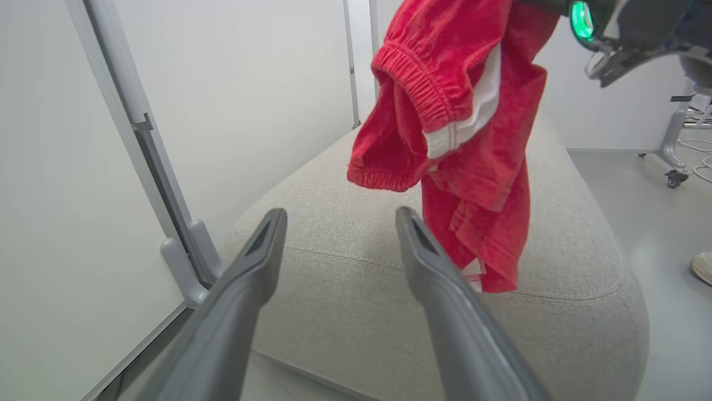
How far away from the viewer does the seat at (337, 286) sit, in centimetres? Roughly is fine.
about 35 cm
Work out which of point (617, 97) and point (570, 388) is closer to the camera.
point (570, 388)
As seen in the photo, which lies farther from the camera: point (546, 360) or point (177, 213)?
point (177, 213)
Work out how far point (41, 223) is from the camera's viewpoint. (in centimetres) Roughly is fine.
about 41 cm
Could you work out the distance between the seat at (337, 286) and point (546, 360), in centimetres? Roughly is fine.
about 22 cm
